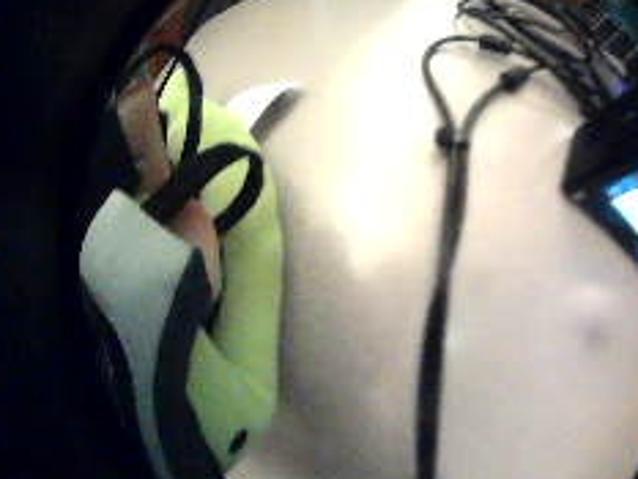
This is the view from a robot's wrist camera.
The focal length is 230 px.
Operator: how far away is the point at (483, 332) from the camera in this shot
I need it in meters.
Robot: 0.07
Operator: What depth would a depth sensor at the camera report for the point at (392, 173)? I need it in meters.
Robot: 0.10
Operator: Estimate how far the point at (368, 357) lies from the point at (346, 283) in the physical scene. I need it in meters.
Robot: 0.03
Operator: Which lies at a shorter distance from the camera: the point at (351, 61) or the point at (368, 357)?
Robot: point at (368, 357)
Operator: Estimate the true distance between the point at (494, 151) and the point at (351, 61). I need it in meters.
Robot: 0.11
Operator: Give me the range from the camera to the point at (346, 283). I need it in meters.
Robot: 0.09
Operator: How far away does the point at (494, 151) sit from the point where this was shot? I need it in meters.
Robot: 0.08
Operator: What distance is there between the point at (392, 173) and the point at (450, 113)? I need it in meters.
Robot: 0.04
